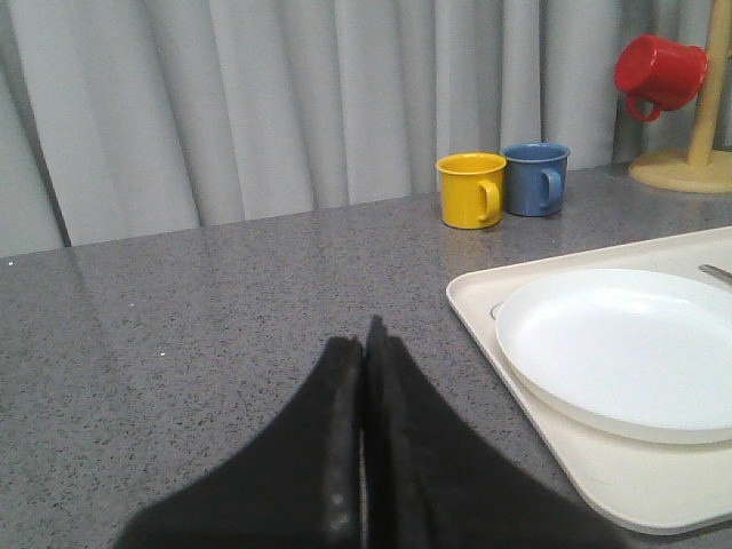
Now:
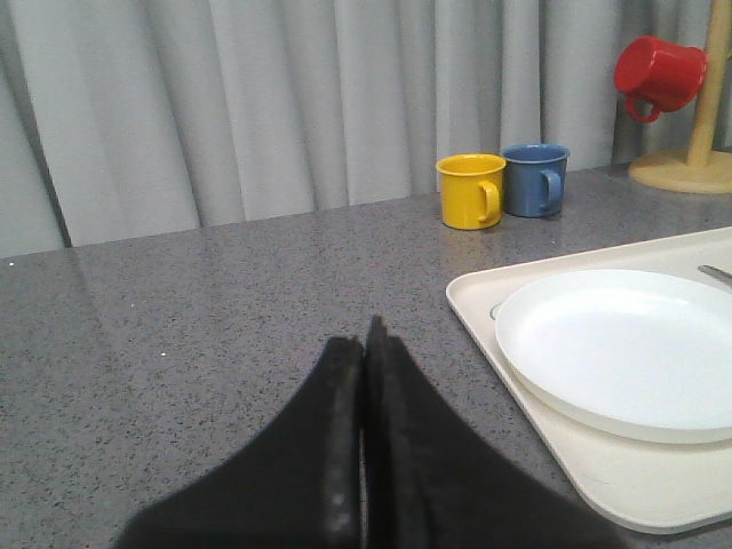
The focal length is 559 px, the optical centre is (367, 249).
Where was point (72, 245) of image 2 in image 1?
[71, 244]
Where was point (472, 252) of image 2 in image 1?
[473, 251]
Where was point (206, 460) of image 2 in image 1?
[205, 460]
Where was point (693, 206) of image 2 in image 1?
[694, 205]
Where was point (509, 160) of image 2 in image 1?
[509, 159]
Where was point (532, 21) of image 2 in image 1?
[532, 20]
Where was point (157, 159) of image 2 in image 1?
[156, 158]
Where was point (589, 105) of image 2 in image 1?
[590, 104]
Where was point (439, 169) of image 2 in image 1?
[439, 169]
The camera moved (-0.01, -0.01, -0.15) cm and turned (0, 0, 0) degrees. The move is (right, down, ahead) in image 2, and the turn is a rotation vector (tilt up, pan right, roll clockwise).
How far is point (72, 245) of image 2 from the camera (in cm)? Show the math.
Same point in image 1: (71, 244)
Lens distortion: small
Without the rotation = (71, 244) rotated by (0, 0, 0) degrees = (71, 244)
Parallax in x = 71 - 72 = -1 px, too small to triangulate
Estimated depth: about 69.7 cm
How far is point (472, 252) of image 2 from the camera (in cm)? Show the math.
Same point in image 1: (473, 251)
Lens distortion: small
Without the rotation = (473, 251) rotated by (0, 0, 0) degrees = (473, 251)
Parallax in x = 473 - 472 = 1 px, too small to triangulate
Estimated depth: about 58.0 cm
